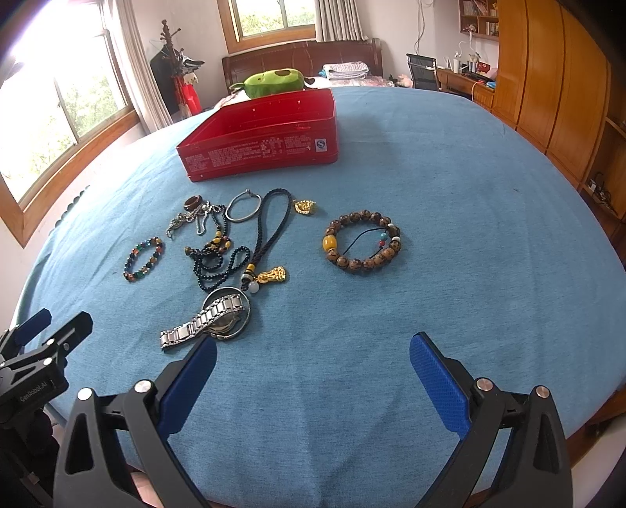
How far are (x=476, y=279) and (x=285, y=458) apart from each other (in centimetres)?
21.5

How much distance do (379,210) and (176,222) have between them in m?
0.254

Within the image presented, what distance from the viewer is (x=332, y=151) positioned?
0.304m

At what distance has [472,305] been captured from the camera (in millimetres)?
172

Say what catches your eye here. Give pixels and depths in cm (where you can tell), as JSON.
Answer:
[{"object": "small brown ring", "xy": [194, 202]}, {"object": "blue cloth", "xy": [450, 203], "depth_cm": 24.7}, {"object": "open red metal tin", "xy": [270, 147], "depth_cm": 30.1}, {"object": "thin silver bangle", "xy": [245, 207]}, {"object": "black bead necklace", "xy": [219, 260]}]

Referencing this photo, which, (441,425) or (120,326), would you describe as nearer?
(441,425)

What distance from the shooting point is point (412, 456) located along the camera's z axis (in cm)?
11.3

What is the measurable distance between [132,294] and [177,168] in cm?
29.2

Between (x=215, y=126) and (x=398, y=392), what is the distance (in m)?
0.536

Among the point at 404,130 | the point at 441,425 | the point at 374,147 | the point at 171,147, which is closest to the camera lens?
the point at 441,425

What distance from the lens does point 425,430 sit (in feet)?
0.403

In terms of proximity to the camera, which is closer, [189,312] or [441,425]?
[441,425]

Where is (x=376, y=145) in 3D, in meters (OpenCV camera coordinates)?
(0.102, -0.193, 0.341)

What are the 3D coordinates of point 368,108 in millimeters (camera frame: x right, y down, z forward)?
(130, -369, 465)

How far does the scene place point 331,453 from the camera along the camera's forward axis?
123mm

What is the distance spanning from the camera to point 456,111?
468 mm

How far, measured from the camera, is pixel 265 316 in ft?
0.633

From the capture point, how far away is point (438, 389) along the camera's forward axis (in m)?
0.076
